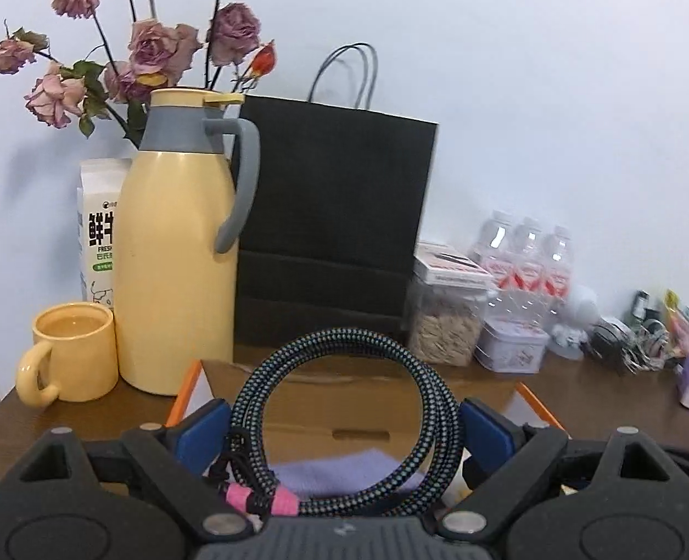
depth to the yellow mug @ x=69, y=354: 13.1 inches.
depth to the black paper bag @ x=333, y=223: 20.4 inches.
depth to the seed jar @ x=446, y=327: 21.8 inches.
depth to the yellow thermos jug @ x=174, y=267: 14.4 inches.
